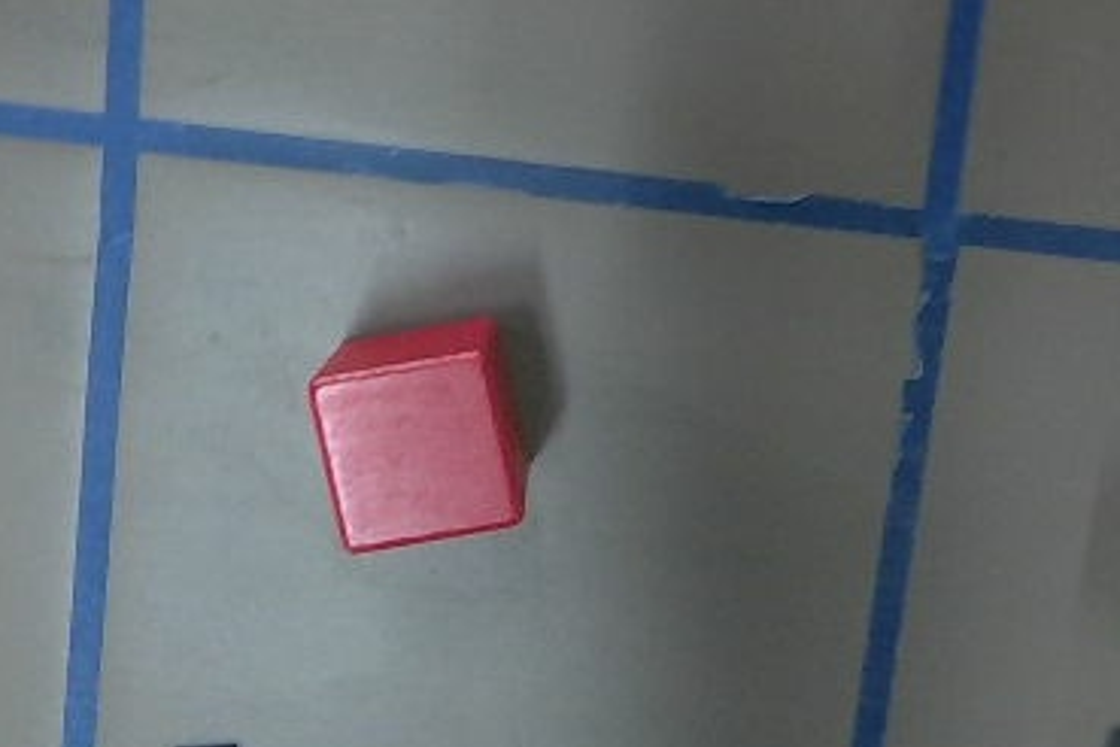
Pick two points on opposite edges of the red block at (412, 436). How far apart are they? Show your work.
Physical size ≈ 5.1 cm
Opposite edges: (321, 455), (515, 416)
Apparent size = √((515 − 321)² + (455 − 416)²) = 198 px
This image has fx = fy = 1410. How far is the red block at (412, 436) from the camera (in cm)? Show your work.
Depth = focal length × physical size / apparent size = 1410 × 5.1 / 198 = 36.3 cm
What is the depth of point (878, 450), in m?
0.417
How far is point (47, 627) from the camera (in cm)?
43.1
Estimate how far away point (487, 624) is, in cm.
42.6
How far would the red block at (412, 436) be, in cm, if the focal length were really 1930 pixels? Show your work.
Depth = focal length × physical size / apparent size = 1930 × 5.1 / 198 = 49.7 cm
